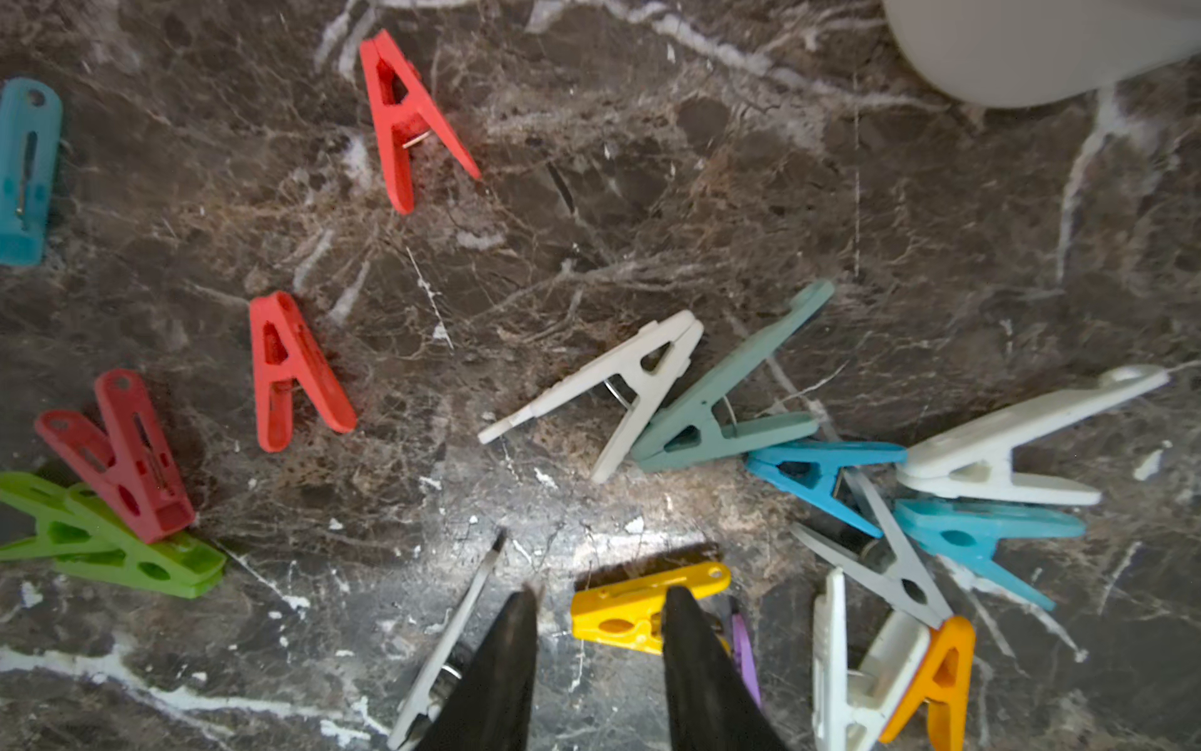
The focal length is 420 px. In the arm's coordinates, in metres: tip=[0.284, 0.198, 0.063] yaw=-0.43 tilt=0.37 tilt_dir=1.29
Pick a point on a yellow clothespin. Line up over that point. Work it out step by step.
Yellow clothespin: at (624, 607)
Spot straight below the gripper: (609, 508)
Gap right in the image ≈ 0.006 m
Gap up in the image ≈ -0.027 m
Image right, in the arm's axes = (cos(yaw), sin(yaw)) = (cos(-0.43), sin(-0.43)) = (0.909, -0.417)
Image up, in the arm's axes = (-sin(yaw), cos(yaw)) = (0.417, 0.909)
Move = gap right × image right + gap up × image up = 0.006 × (0.909, -0.417) + (-0.027) × (0.417, 0.909) = (-0.006, -0.027) m
Target = tip + move = (0.284, 0.198) + (-0.006, -0.027) = (0.278, 0.171) m
Distance to move = √((-0.006)² + (-0.027)²) = 0.028 m
Lined up to begin with (within 0.02 m)? 0.028 ≥ 0.02, so no
